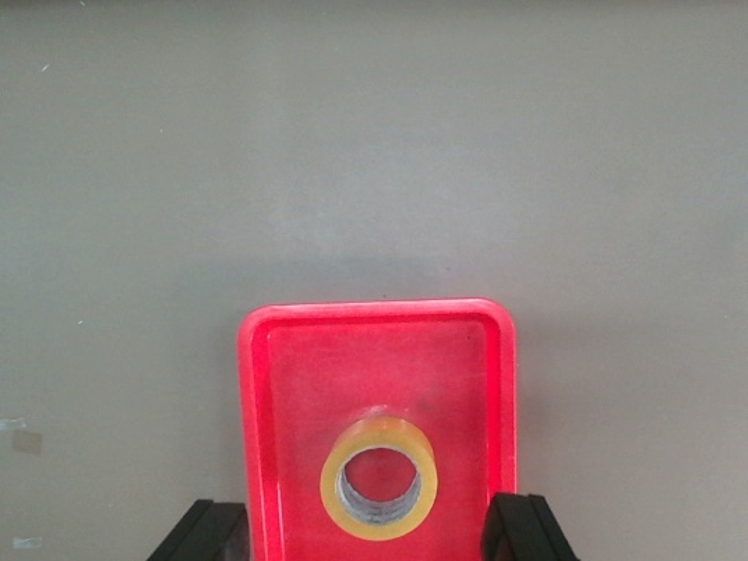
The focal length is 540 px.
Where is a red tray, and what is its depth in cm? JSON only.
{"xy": [426, 363], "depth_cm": 54.5}
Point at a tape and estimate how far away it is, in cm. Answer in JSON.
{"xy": [370, 519], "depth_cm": 52.4}
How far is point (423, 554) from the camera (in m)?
0.570
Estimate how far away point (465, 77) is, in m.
0.510
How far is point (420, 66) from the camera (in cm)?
51.0
